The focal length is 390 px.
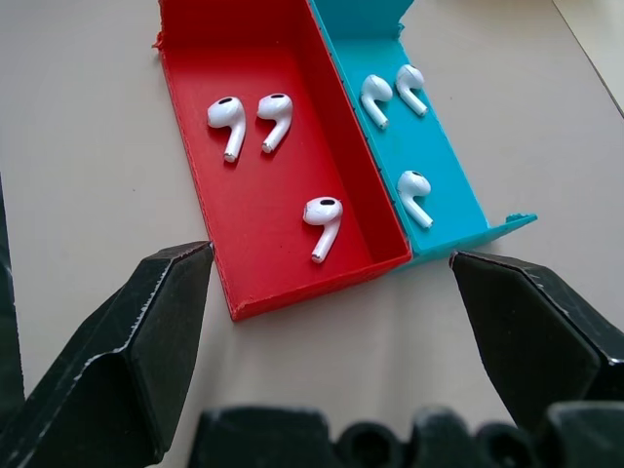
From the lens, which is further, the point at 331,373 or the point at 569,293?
the point at 331,373

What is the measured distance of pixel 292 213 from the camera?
177mm

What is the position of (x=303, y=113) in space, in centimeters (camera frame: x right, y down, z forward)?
(-0.2, -6.2, 19.9)

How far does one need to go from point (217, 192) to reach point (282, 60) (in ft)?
0.29

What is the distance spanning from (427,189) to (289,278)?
8.4 centimetres

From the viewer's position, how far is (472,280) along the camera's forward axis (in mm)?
93

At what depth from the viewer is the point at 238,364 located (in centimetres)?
15.0

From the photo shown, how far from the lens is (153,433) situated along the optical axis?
6.4 cm

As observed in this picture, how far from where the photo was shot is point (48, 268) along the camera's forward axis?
14.7 centimetres

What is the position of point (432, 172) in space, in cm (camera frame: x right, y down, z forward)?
(6.7, -3.3, 20.8)

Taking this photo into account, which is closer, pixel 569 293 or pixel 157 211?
pixel 569 293

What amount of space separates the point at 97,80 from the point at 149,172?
0.06 metres

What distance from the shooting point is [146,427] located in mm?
64

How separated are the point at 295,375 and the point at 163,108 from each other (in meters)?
0.14

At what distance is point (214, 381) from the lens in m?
0.15

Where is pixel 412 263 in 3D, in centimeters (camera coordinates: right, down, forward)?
(4.6, 1.3, 16.9)

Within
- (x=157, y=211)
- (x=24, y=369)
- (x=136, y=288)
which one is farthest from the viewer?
(x=157, y=211)

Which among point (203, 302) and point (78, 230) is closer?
point (203, 302)

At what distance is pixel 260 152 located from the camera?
0.18m

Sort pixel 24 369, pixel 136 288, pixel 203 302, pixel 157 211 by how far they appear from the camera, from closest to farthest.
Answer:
pixel 136 288 → pixel 203 302 → pixel 24 369 → pixel 157 211

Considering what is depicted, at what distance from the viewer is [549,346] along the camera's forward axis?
0.07 m

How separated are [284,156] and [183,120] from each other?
0.05 meters

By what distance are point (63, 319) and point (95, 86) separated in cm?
10.9
